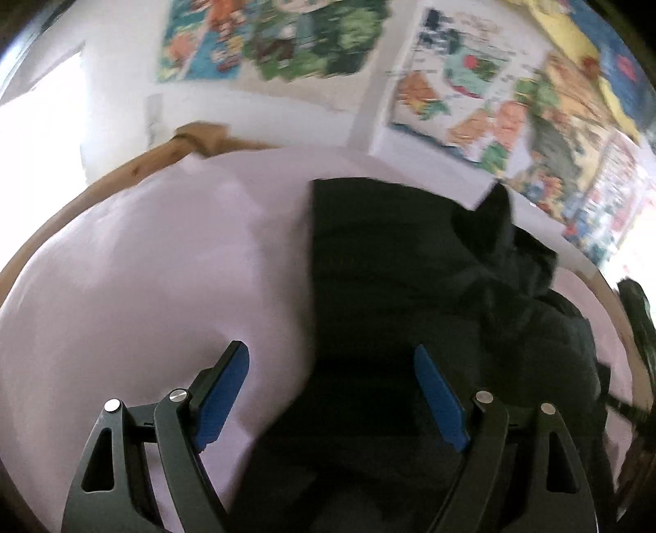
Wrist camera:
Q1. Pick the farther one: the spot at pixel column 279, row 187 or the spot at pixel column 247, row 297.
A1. spot at pixel column 279, row 187

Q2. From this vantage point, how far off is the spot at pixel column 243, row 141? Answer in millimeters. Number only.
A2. 458

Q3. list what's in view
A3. A black garment, pale pink fabric, a curved wooden frame, colorful pictures on a white wall, and two dark gripper jaws with blue pads.

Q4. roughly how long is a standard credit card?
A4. About 8.6 cm, or roughly 3.4 inches.

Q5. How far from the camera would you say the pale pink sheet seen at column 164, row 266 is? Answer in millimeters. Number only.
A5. 134

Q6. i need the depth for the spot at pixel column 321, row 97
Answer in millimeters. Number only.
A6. 398

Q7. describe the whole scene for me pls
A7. A black garment is lying on a pale pink padded surface with a wooden rim around it. Colorful illustrated pictures are stuck on the white wall behind, and bright light comes in from the sides. Two dark gripper jaws with blue pads reach in from the bottom.

